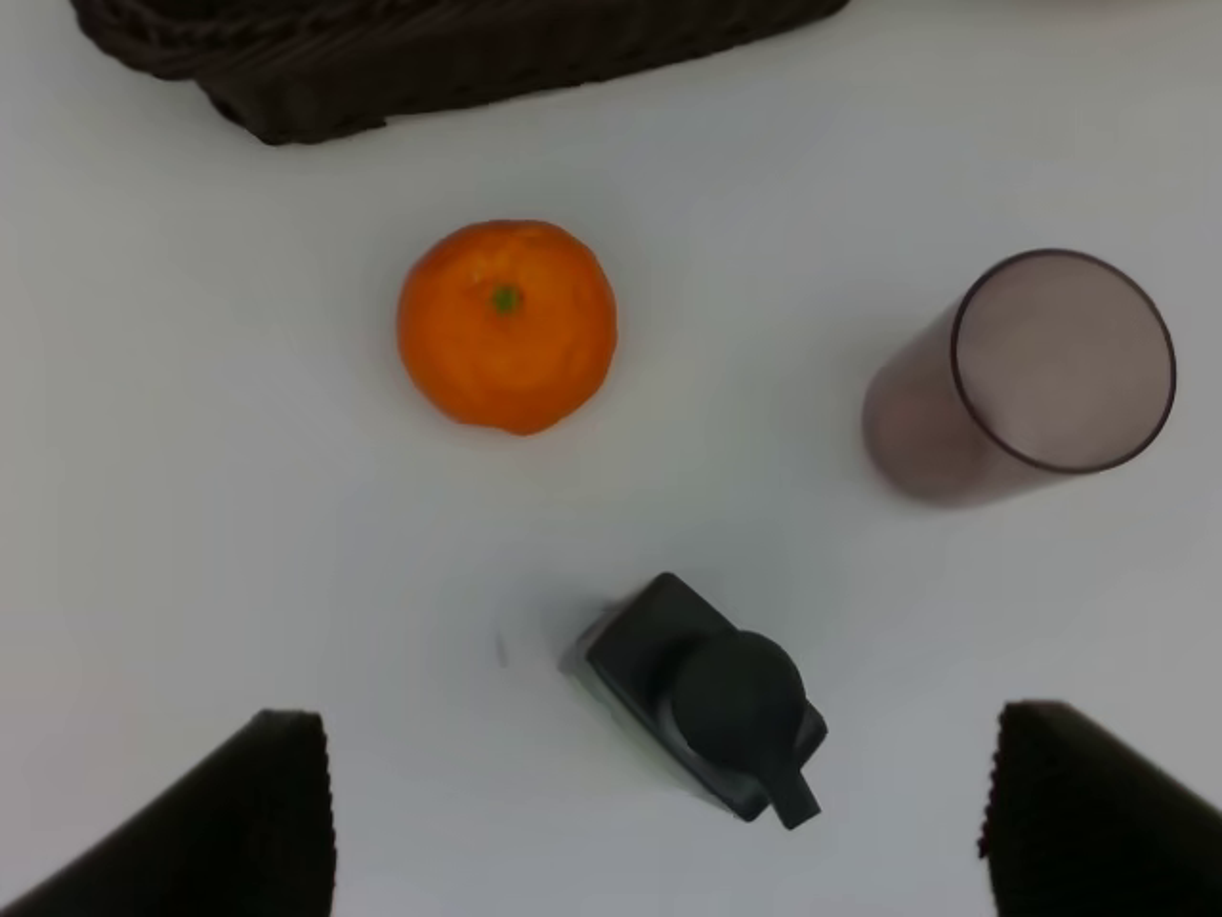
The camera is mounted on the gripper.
Does the mauve cup measure narrower than 100 millimetres? (yes/no)

yes

Given the location of the mauve cup @ [1037, 383], what camera-frame translation (left/right, up/down, forward/back) would bring the dark brown basket @ [308, 71] to it? I need it in mm. Use signs: + is right and down and forward.

[+225, +94, +10]

